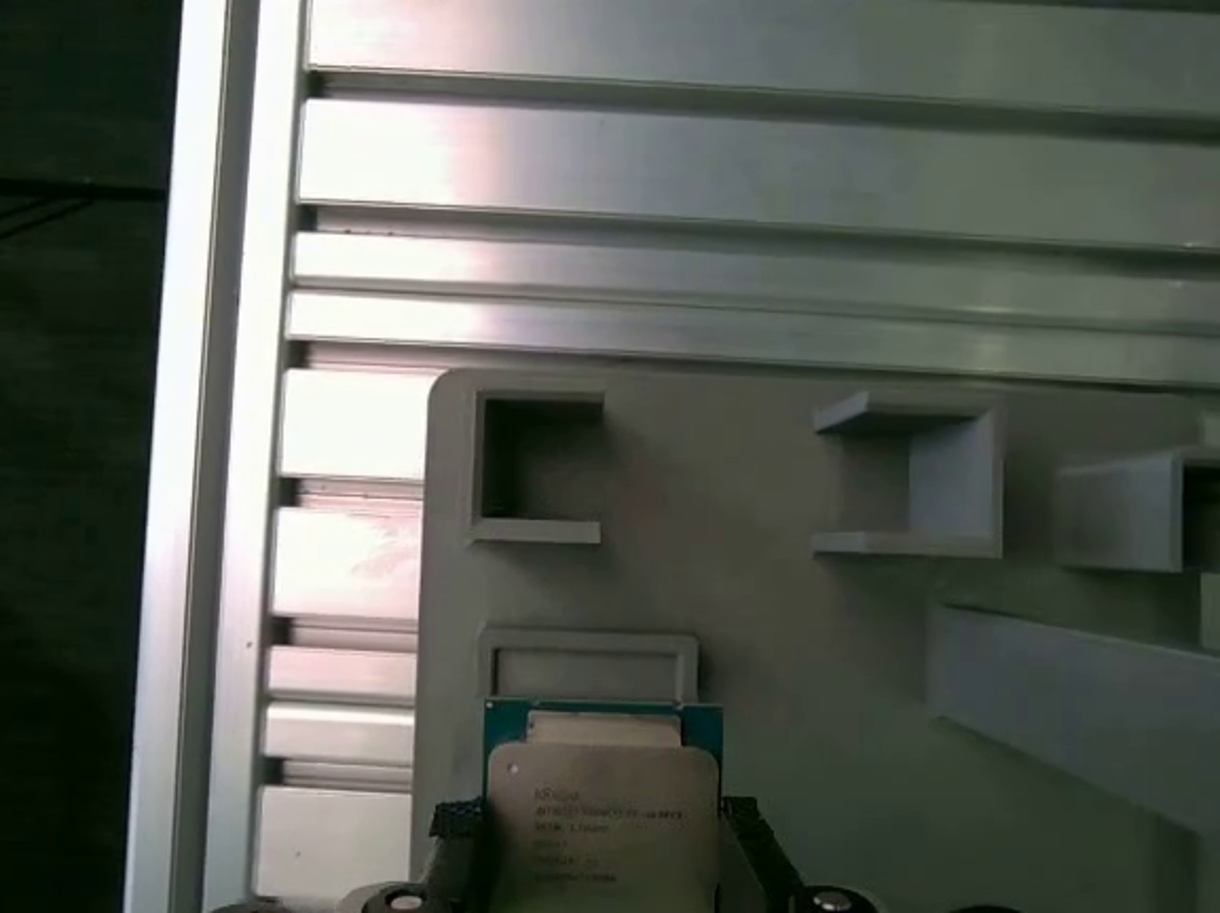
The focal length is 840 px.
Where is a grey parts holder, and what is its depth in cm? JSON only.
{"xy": [922, 451], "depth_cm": 22.4}
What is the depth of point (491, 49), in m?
0.245
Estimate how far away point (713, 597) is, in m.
0.232
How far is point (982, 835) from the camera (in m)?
0.230
